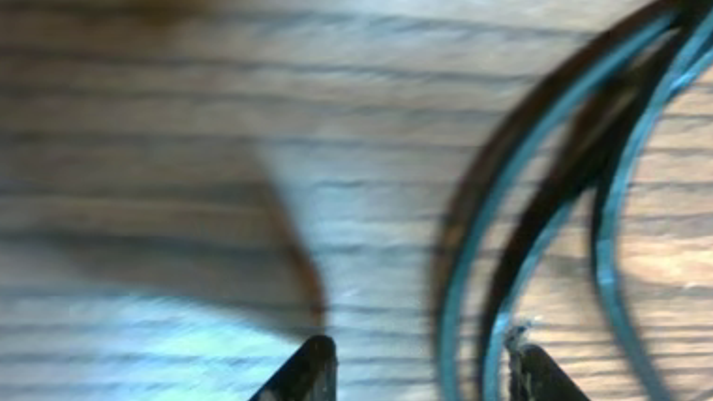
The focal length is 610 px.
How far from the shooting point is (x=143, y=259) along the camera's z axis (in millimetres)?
88

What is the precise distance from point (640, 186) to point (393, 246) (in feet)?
0.14

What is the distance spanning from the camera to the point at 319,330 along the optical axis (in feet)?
0.34

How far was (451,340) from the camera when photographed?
109mm

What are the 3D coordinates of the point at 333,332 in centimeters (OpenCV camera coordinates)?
(-0.3, 2.2, 10.4)

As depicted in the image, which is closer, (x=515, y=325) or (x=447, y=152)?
(x=447, y=152)

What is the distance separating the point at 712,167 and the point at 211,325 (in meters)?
0.09

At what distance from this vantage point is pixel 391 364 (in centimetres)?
11.1

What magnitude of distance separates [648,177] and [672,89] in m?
0.02

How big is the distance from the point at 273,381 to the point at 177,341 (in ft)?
0.08

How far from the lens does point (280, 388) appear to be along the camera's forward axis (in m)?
0.08

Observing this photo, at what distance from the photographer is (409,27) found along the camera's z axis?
7.7 centimetres

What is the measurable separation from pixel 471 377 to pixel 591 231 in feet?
0.12

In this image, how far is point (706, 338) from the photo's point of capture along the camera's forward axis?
0.424 feet

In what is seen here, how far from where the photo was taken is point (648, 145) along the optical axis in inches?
3.76

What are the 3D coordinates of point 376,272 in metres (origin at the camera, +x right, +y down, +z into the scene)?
(0.003, 0.011, 0.098)

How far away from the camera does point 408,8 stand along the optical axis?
75mm

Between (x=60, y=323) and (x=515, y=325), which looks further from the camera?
(x=515, y=325)

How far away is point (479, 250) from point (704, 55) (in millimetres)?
47

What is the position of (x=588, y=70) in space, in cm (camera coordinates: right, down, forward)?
(3.4, -1.9, 8.5)
